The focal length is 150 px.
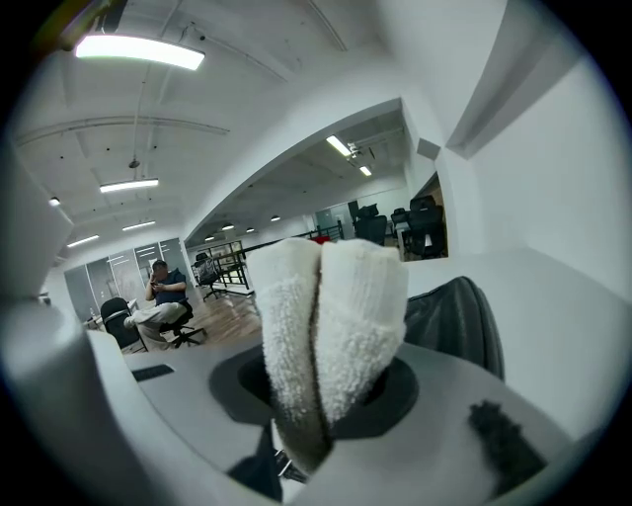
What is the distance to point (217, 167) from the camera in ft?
8.737

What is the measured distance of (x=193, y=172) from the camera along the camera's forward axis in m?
3.276

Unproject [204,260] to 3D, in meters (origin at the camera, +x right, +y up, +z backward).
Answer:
(-3.163, -0.153, -3.593)

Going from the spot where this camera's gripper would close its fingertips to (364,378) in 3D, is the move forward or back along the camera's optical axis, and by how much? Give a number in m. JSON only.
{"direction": "back", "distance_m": 0.056}

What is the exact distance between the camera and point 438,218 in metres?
1.593

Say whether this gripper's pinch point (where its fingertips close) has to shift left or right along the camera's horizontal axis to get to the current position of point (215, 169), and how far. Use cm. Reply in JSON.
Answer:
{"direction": "left", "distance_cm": 230.2}

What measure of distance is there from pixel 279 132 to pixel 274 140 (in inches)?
5.71

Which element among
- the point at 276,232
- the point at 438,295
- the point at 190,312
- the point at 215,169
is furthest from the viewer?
the point at 276,232

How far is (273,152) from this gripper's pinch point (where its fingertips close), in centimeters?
241.5

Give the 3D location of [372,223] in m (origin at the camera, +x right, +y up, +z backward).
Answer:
(0.705, 0.400, -1.837)

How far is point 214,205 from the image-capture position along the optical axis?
3.036 metres

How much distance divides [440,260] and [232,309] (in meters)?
3.061

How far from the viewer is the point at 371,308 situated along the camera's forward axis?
0.055 meters

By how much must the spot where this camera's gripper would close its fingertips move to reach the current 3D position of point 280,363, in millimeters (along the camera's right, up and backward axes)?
(-9, 6, 51)

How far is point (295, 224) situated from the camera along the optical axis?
4.577m

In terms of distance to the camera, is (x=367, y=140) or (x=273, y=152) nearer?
(x=273, y=152)

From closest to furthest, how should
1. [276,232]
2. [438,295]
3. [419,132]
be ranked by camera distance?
[438,295] < [419,132] < [276,232]

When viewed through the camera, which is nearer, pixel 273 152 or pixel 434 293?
pixel 434 293

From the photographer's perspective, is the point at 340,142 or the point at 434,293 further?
the point at 340,142

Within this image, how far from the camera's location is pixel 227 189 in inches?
103.43

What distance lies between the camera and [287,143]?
5.610 ft

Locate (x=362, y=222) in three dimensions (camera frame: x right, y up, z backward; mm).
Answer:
(604, 432, -1939)

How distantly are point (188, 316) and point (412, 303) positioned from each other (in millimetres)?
2414

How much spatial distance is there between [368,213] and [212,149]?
369.1 cm

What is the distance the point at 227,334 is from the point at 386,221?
8.384ft

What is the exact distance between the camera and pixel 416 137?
1.050 metres

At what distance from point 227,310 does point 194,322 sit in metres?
0.718
